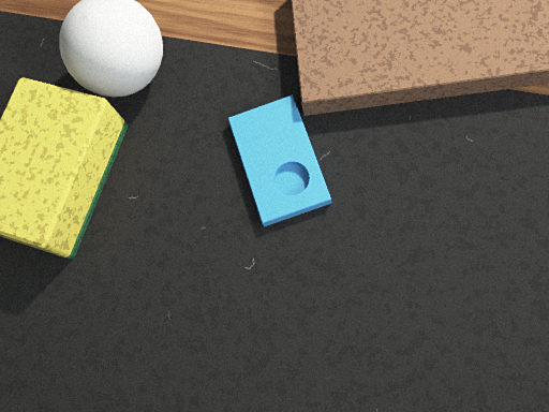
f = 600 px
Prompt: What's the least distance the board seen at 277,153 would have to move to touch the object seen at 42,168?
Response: 7cm

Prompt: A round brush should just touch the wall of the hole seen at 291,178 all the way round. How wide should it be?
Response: 2cm

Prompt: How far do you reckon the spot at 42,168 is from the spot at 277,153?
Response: 15cm

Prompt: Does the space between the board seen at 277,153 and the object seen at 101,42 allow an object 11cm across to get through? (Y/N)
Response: N

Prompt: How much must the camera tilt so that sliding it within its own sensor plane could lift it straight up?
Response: 72 deg

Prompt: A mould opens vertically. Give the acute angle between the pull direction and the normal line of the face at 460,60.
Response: 0 deg

